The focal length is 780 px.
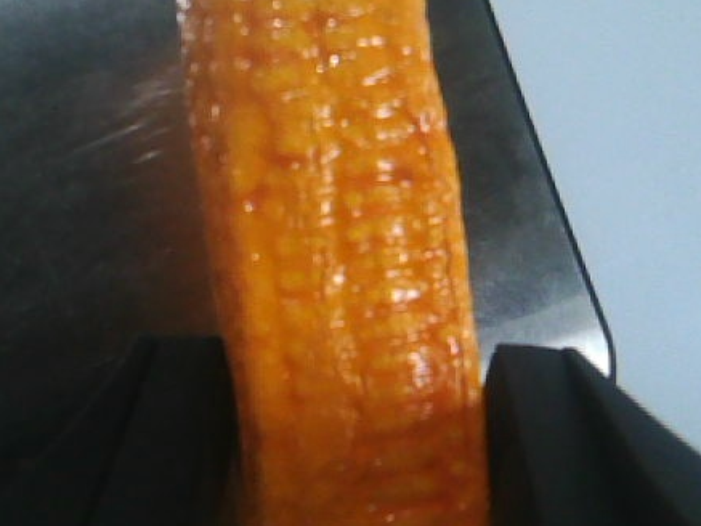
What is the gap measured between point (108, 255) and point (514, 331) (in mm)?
86

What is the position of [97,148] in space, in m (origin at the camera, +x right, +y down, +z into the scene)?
(-0.047, -0.021, 0.146)

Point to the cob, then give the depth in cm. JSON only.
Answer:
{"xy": [332, 271], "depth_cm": 9.8}

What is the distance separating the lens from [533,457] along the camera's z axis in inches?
3.64

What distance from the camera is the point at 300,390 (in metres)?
0.098

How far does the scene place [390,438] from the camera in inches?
3.89

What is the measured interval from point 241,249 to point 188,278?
0.053m

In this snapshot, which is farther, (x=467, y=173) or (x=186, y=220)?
(x=467, y=173)

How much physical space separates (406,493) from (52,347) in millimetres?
73

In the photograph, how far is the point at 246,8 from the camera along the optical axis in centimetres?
9.9

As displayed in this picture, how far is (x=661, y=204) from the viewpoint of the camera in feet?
0.784

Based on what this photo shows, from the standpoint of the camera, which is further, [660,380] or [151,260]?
[660,380]

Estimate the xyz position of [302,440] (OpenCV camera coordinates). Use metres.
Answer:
(-0.006, 0.022, 0.099)

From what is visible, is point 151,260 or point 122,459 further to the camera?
point 151,260

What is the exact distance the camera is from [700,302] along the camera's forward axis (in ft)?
0.784

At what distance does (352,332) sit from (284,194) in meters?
0.019

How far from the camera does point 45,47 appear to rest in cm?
14.5

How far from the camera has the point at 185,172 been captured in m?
0.151
